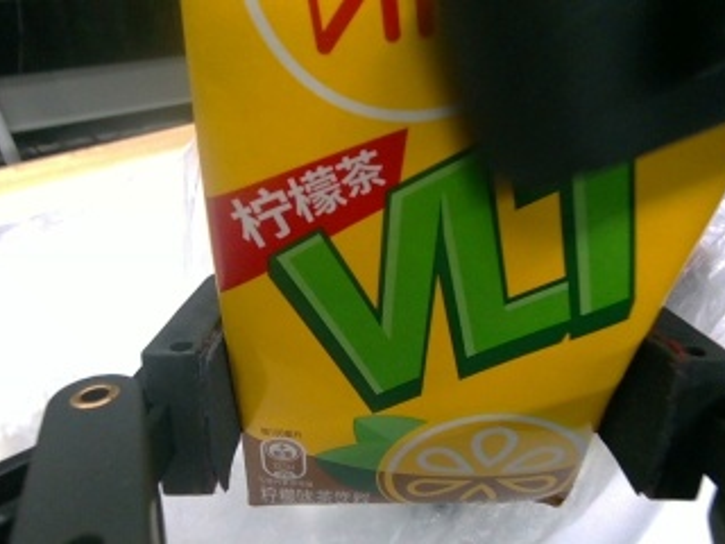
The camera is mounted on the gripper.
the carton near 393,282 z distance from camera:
64 millimeters
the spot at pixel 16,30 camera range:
1433 millimeters
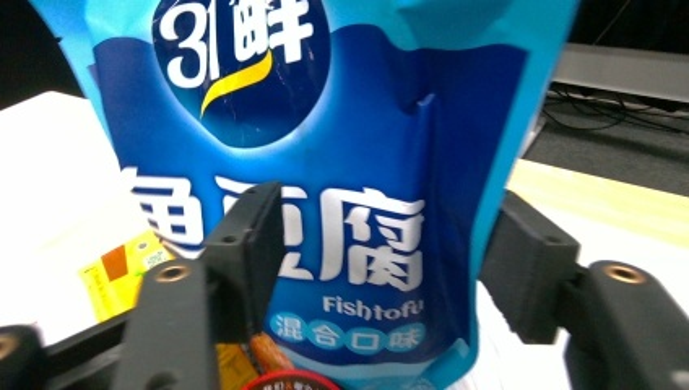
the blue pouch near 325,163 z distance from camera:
109 millimeters
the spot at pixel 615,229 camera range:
282 millimeters
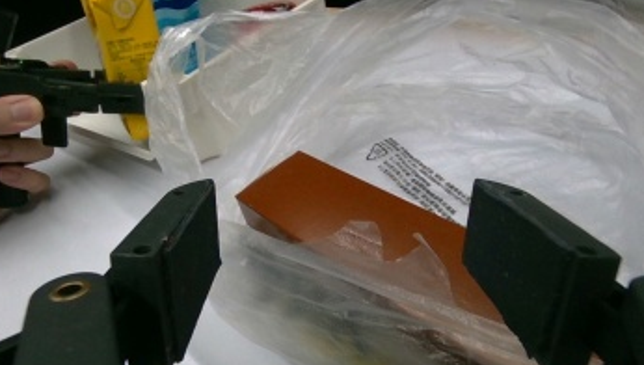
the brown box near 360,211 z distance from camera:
186 millimeters
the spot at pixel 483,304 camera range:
138 millimeters
